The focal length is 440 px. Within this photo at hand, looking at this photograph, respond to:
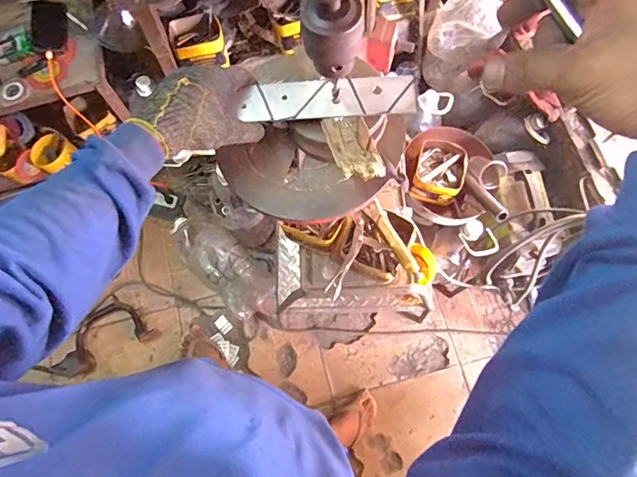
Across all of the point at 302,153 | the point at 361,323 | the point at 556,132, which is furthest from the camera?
the point at 361,323

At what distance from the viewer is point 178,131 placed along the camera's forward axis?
0.45 meters

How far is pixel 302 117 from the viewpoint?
505mm

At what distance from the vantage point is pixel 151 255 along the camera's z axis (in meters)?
1.43

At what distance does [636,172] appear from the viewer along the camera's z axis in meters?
0.22

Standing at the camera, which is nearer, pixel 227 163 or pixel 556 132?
pixel 227 163

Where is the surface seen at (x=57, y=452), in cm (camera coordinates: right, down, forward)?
(-13.9, 11.4, 24.3)

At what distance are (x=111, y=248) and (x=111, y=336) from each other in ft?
3.34

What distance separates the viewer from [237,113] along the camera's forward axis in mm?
508

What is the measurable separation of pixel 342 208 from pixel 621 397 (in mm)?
367

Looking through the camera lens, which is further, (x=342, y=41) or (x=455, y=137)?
(x=455, y=137)

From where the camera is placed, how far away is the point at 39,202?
38.8 centimetres

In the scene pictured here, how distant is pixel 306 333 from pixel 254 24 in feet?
2.87

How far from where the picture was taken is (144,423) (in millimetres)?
304

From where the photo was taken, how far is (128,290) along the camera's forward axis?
139.2 cm

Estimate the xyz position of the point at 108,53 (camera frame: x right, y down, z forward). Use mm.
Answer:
(-555, -489, 1168)

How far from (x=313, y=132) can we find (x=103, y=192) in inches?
9.05

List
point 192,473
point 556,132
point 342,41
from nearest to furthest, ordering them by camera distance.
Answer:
point 192,473 → point 342,41 → point 556,132

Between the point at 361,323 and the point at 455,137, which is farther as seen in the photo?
the point at 361,323

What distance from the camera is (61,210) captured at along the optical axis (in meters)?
0.39

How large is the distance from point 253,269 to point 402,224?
0.54 m

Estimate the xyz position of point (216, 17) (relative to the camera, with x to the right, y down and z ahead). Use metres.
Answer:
(-0.251, -0.547, 1.083)

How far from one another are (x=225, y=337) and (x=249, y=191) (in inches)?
36.02
